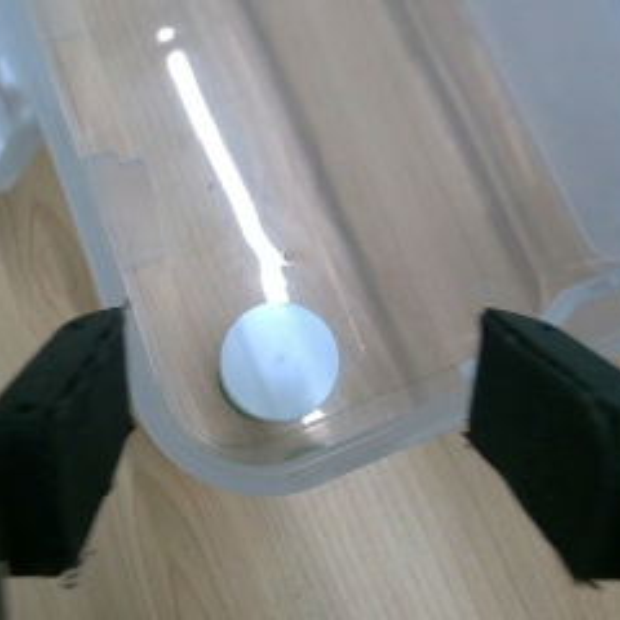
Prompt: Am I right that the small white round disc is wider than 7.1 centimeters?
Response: No.

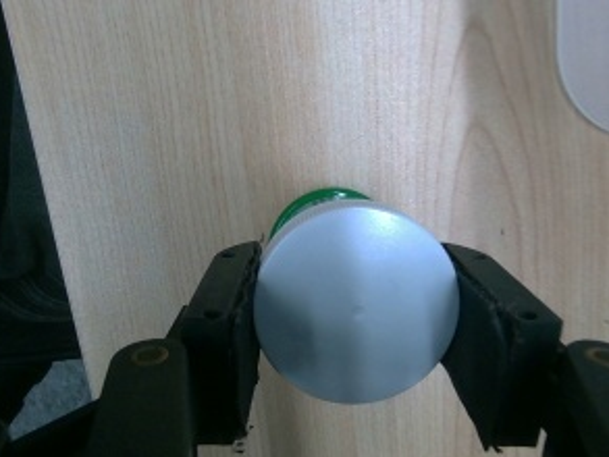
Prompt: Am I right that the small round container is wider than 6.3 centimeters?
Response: No.

